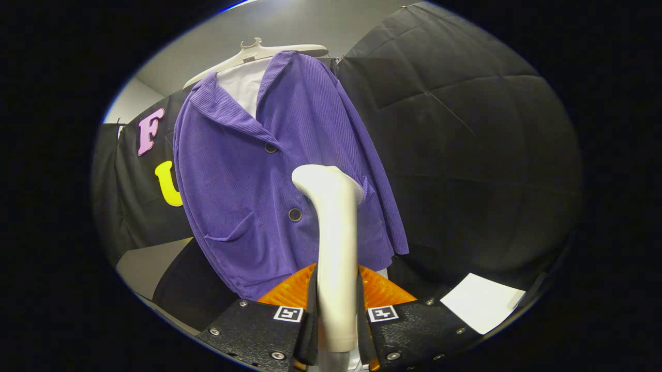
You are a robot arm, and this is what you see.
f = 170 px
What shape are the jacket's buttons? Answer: The buttons are round.
Range to the spot at pixel (296,291)? Answer: 8.8 centimetres.
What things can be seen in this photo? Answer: In view are a jacket on a hanger, a white handle-like object held in a gripper, black cloth, two coloured letters and a piece of white paper.
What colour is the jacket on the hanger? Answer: The jacket is purple.
